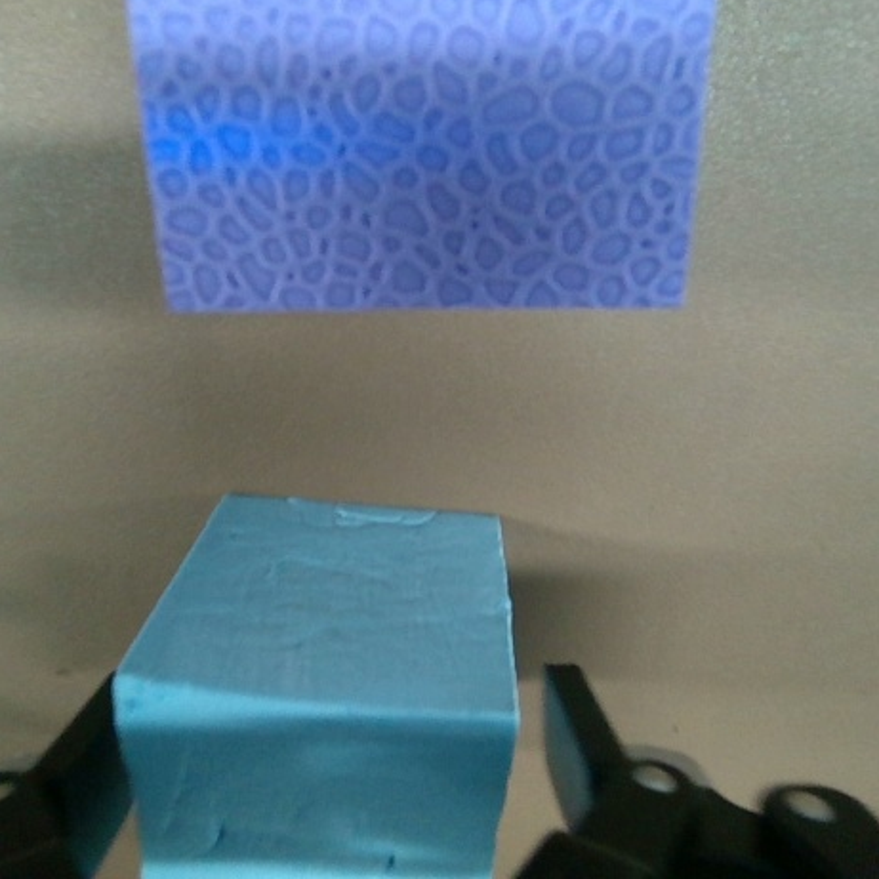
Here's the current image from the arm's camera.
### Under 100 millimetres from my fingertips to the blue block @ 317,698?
Yes.

